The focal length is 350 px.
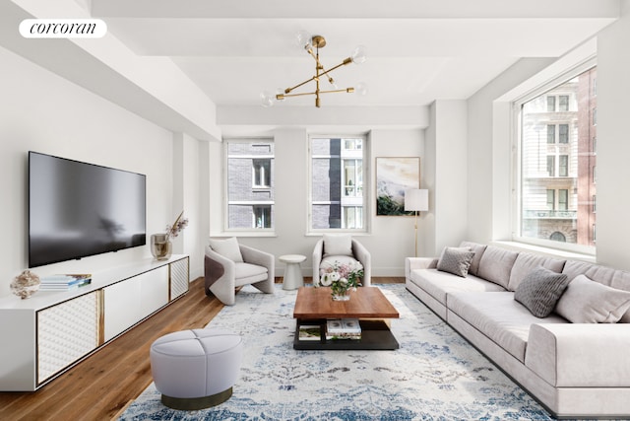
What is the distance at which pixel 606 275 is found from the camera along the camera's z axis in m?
2.60

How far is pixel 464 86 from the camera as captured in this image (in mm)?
4875

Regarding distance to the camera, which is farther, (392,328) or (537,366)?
(392,328)

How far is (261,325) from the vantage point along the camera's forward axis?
361 centimetres

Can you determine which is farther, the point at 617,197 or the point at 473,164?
the point at 473,164

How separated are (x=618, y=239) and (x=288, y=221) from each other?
4.44 metres

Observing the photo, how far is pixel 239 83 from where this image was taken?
4.73 m

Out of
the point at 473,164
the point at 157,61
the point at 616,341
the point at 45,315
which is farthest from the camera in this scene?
the point at 473,164

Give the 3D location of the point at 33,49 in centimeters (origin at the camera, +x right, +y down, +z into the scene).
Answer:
(-207, -118, 256)

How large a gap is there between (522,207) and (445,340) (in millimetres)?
2330

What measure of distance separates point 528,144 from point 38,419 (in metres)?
5.27

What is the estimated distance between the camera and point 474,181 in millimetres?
5188

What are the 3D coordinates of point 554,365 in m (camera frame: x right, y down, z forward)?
(1.35, 0.87, 1.96)

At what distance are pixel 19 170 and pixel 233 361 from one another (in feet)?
7.41

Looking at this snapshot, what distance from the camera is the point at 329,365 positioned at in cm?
268

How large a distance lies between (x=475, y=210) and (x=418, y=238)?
127 cm

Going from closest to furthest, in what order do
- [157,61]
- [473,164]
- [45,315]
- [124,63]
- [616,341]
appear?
1. [616,341]
2. [45,315]
3. [124,63]
4. [157,61]
5. [473,164]

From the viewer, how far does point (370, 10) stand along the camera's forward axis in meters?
2.60

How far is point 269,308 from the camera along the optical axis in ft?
13.9

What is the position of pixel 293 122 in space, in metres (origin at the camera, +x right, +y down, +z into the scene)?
(-0.35, -1.47, 5.81)

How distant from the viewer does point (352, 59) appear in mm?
2709

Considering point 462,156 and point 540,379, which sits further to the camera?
point 462,156

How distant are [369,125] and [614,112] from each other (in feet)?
11.4
